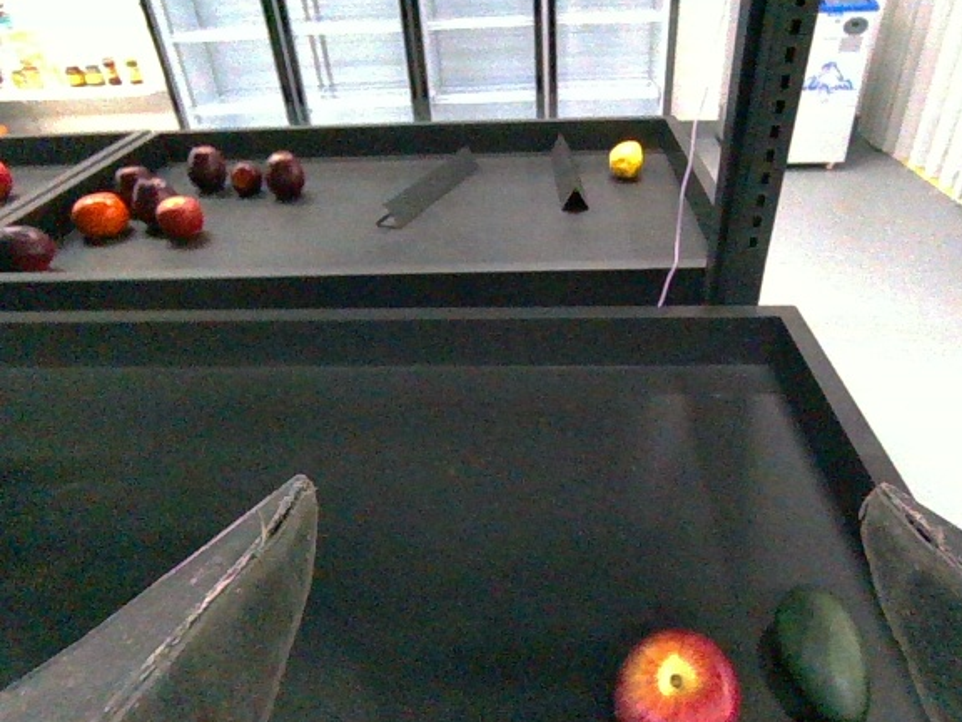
Operator: Is the apple seen at [677, 691] positioned to the left or right of the gripper in this frame?
A. right B. left
Robot: A
Operator: Say the depth of the apple seen at [677, 691].
A. 16.3 inches B. 33.7 inches
Robot: A
Operator: wrist view, fingers at the green fruit seen at [819, 655], up or down?
A. down B. up
Robot: A
Operator: What forward distance along the gripper's pointing direction separates the fingertips from the green fruit seen at [819, 655]?
A. 15.5 inches B. 8.4 inches
Robot: B
